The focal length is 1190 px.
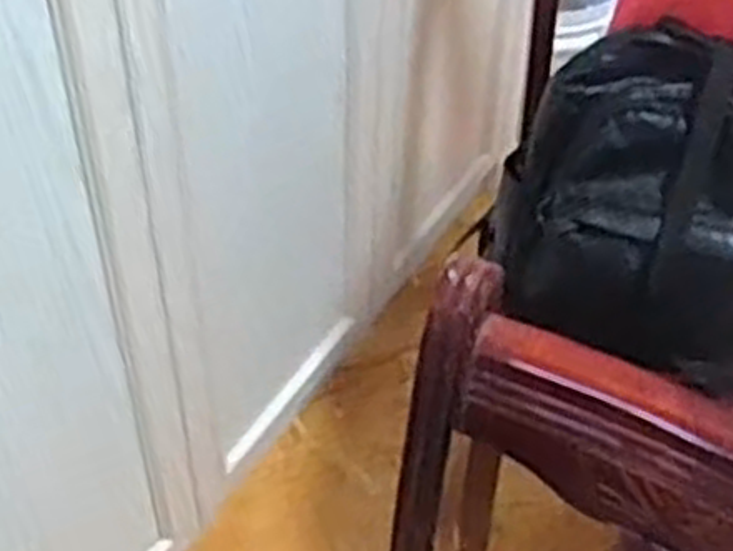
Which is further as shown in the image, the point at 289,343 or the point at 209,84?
the point at 289,343

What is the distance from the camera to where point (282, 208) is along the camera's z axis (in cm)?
126.0

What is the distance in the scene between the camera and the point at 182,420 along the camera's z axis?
49.69 inches

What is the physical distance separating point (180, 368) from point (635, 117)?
1.695 ft

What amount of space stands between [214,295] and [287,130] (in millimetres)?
183

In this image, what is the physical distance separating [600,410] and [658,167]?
56.8 cm

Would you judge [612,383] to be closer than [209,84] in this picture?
Yes

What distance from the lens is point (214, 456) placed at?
1352 mm

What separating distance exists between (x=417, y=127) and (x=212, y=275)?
430 millimetres

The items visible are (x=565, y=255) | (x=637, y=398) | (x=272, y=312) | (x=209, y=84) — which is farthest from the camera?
(x=272, y=312)

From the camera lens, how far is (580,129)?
3.694ft

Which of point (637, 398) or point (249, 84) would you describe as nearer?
point (637, 398)

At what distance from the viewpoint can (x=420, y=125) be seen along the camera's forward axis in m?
1.52

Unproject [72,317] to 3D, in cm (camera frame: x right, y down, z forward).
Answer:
(-25.3, 3.6, 102.4)

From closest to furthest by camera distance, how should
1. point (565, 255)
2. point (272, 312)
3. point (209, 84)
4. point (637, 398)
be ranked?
point (637, 398) < point (209, 84) < point (565, 255) < point (272, 312)

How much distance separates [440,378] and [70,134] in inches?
17.47

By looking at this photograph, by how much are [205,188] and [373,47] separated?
288mm

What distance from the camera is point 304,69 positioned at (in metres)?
1.18

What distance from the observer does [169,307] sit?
114.9cm

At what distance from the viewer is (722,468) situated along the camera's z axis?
57.0 cm

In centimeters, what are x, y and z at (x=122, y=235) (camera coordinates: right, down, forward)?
(-21.2, -3.5, 103.3)

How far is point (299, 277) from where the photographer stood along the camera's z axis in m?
1.36

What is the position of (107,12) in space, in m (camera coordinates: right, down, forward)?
(-0.195, -0.198, 0.892)
